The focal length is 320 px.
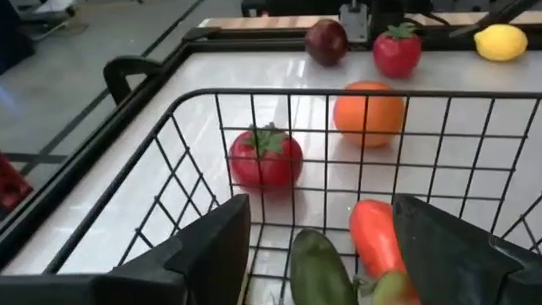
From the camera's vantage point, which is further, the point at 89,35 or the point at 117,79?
the point at 89,35

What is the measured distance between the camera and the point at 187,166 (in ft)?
1.238

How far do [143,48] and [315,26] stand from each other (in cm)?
269.3

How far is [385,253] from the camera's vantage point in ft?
0.741

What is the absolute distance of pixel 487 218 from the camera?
0.274 meters

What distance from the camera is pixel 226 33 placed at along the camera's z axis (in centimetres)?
64.7

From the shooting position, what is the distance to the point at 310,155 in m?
0.366

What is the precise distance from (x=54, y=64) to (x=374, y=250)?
3230 millimetres

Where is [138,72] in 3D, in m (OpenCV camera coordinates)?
(-0.212, -0.129, 0.534)

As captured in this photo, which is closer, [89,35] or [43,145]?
[43,145]

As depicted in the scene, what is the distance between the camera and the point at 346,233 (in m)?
0.283

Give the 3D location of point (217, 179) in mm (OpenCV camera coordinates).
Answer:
(-57, 29, 355)

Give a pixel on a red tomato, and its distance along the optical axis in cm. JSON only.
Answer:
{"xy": [265, 158], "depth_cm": 27.1}

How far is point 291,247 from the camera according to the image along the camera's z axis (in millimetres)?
266

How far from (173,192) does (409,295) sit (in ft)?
0.825

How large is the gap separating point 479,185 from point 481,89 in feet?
0.635

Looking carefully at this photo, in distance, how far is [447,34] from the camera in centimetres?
52.3

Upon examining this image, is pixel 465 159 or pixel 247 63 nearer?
pixel 465 159

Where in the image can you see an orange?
(370, 113)
